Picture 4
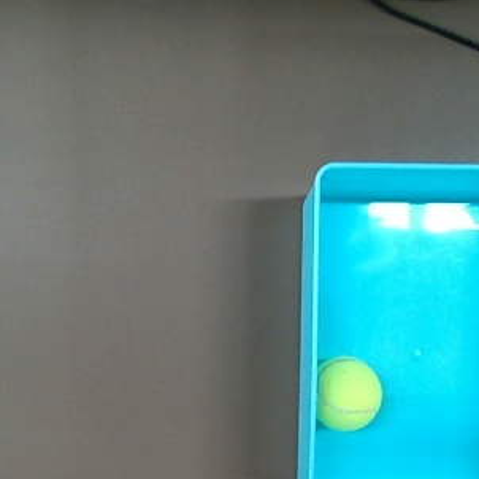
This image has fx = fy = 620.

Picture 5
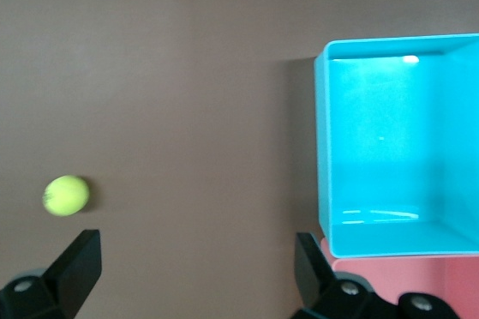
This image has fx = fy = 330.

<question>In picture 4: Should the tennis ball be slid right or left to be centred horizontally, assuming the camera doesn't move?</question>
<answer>left</answer>
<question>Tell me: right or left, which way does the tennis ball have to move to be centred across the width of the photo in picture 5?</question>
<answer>right</answer>
